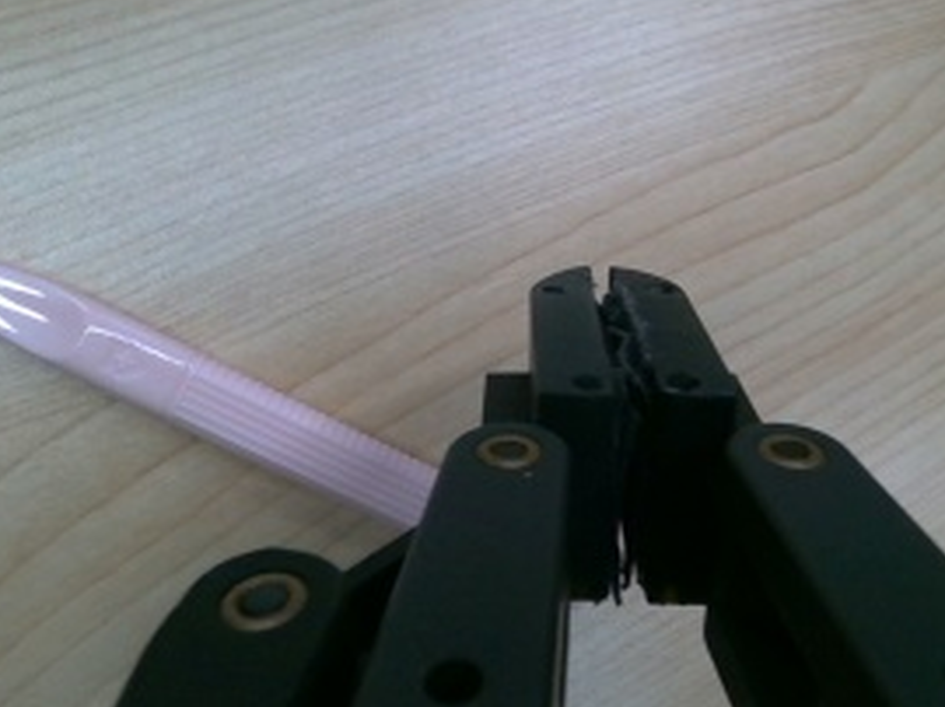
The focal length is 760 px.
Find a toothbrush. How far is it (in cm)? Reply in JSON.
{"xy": [57, 323], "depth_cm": 12.5}
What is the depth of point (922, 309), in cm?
17.4
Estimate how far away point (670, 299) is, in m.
0.098
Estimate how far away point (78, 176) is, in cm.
12.7
